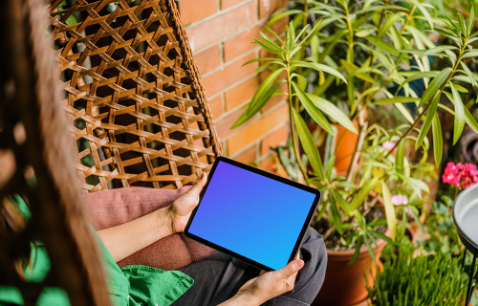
Query: How wide is the tablet bezel near <268, 176>, so I know how far to open the claw?
Result: That'd be about 0.25 m.
Query: camera to the plant stem near <428, 102> distance pls
Result: Estimated at 2.08 m.
Query: What is the longest measurement of the red brick near <249, 39>?
Result: Looks like 0.24 m.
